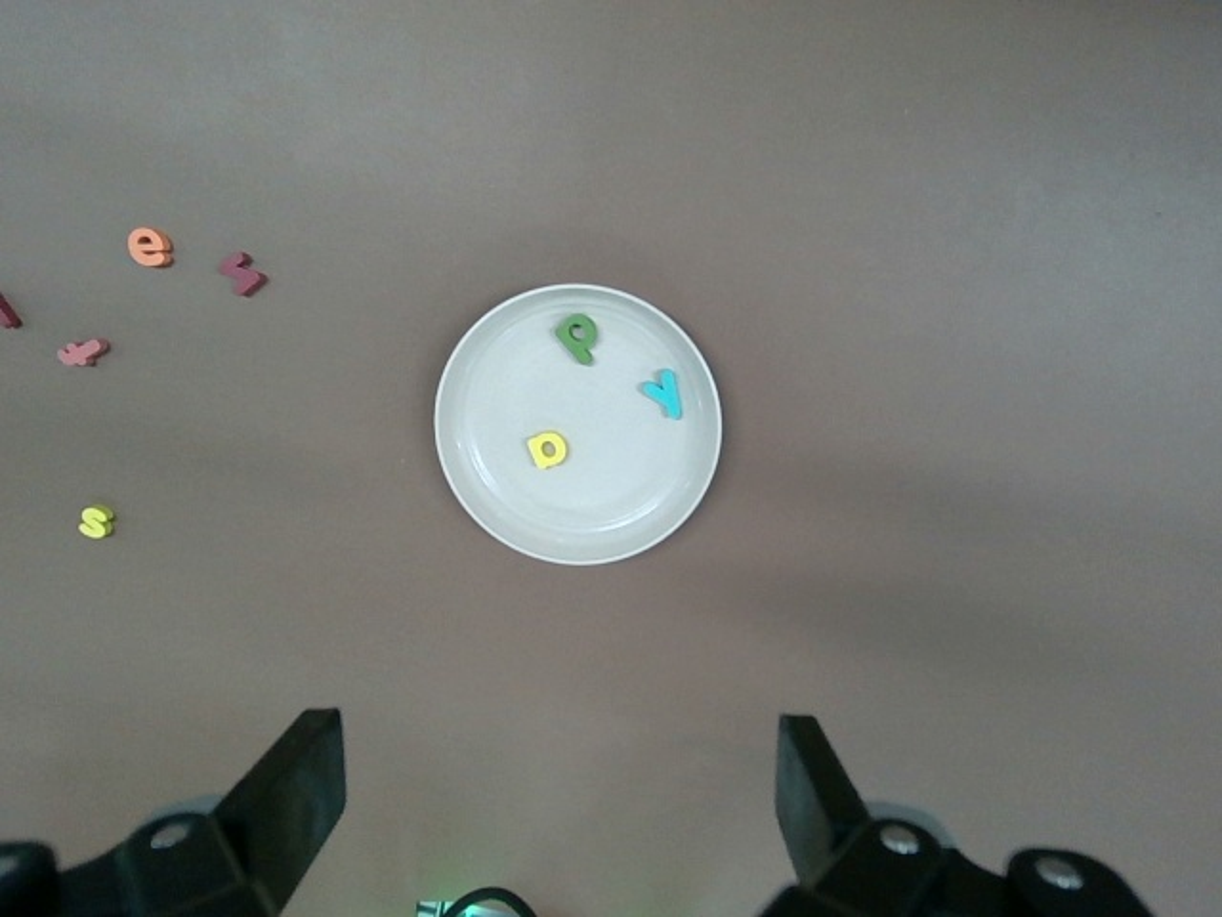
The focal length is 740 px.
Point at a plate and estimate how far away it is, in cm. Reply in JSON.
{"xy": [579, 457], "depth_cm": 53.9}
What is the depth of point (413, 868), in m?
0.65
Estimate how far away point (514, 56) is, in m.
0.48
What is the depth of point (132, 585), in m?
0.59
